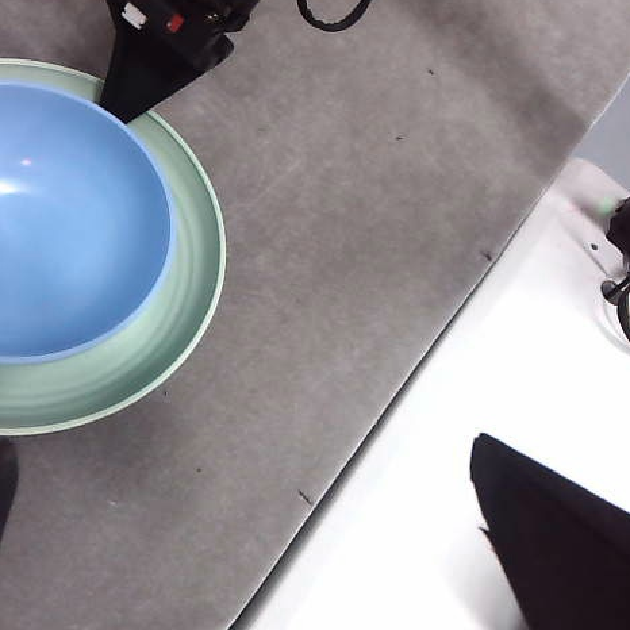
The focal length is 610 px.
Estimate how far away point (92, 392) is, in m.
0.304
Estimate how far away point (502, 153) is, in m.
0.470
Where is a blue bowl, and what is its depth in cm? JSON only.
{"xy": [7, 214], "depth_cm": 32.8}
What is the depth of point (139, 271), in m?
0.310
